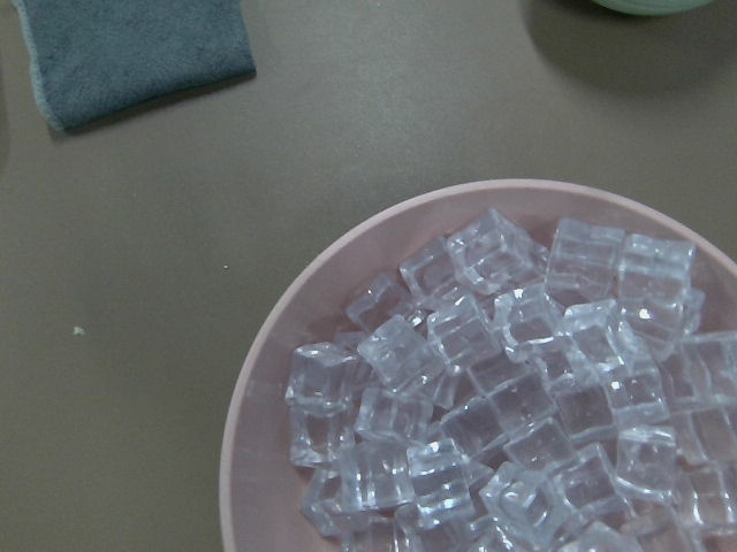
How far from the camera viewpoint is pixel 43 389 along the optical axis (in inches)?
10.86

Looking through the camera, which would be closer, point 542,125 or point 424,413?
point 424,413

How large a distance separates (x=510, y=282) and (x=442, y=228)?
3.5 cm

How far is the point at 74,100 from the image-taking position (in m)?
0.296

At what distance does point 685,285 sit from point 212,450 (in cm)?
22.2

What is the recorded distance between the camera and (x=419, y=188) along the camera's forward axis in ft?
0.961

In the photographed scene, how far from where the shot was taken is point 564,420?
213mm

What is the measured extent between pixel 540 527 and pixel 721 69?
0.272 m

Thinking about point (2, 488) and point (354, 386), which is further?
point (2, 488)

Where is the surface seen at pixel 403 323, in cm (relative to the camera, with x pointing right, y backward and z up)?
(1.4, -21.8, -2.0)

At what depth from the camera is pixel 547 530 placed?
20.4 centimetres

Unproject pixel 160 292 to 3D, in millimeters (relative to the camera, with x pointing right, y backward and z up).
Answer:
(-112, -285, -10)

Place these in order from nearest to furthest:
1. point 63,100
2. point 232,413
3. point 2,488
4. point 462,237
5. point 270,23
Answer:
point 232,413 < point 462,237 < point 2,488 < point 63,100 < point 270,23

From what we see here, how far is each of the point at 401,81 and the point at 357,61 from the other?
29 millimetres

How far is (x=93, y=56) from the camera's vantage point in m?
0.303

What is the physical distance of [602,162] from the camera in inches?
11.51

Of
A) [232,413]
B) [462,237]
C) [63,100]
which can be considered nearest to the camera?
[232,413]

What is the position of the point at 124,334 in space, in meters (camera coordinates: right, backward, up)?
(-0.129, -0.281, -0.032)

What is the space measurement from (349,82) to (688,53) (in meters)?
0.195

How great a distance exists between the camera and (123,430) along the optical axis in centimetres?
27.0

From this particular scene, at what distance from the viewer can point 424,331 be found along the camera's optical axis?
0.219 meters

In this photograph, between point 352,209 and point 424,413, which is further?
point 352,209

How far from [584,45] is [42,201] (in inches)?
12.67
